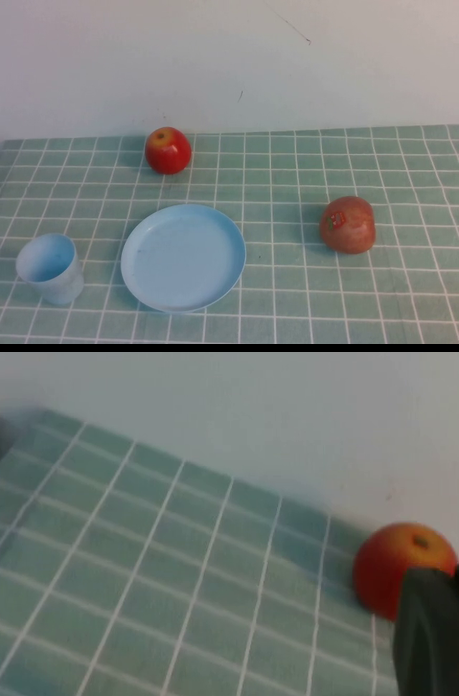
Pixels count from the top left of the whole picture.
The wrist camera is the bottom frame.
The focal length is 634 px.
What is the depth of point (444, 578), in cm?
10.7
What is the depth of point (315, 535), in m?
0.587
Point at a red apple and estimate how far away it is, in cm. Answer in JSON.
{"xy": [391, 561], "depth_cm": 49.9}
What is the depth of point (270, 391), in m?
0.556
